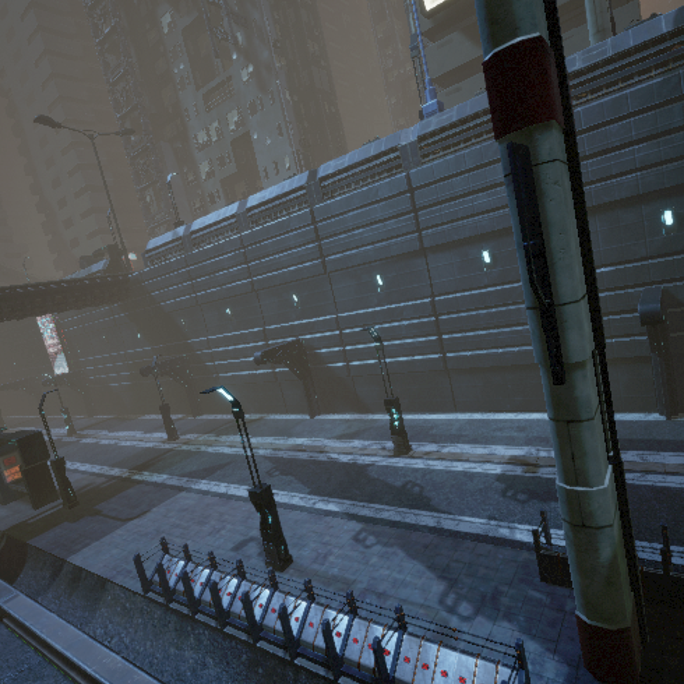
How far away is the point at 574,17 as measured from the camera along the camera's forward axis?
25985mm

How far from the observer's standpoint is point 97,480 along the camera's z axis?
985 inches

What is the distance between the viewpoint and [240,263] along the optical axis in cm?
2866

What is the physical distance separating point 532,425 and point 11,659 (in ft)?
64.3

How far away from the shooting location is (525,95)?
606cm

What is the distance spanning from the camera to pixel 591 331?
6.99 m

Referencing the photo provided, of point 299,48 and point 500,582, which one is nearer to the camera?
point 500,582

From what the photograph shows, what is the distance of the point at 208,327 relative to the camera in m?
32.5

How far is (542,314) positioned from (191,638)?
11.7 metres

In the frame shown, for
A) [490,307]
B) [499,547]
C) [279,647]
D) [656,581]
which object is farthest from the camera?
[490,307]

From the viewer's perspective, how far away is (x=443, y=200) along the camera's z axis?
2007 cm

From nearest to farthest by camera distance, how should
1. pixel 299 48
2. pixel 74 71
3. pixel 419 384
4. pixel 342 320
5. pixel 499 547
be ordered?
pixel 499 547
pixel 419 384
pixel 342 320
pixel 299 48
pixel 74 71

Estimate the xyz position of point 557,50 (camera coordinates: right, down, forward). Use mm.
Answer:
(3220, -4328, 6585)

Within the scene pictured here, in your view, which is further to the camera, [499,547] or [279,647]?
[499,547]

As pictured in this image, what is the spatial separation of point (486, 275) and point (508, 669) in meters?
15.6

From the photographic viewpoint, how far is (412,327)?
73.8 ft

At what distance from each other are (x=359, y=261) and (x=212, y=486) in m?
13.1

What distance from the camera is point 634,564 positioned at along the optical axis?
7652 mm

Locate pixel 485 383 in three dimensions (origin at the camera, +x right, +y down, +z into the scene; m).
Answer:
(6.87, 1.98, 21.14)

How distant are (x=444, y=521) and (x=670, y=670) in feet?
21.1

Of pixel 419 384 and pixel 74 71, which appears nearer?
pixel 419 384

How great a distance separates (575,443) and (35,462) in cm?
2449

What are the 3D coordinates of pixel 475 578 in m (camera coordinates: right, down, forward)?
(3.24, 5.73, 10.67)
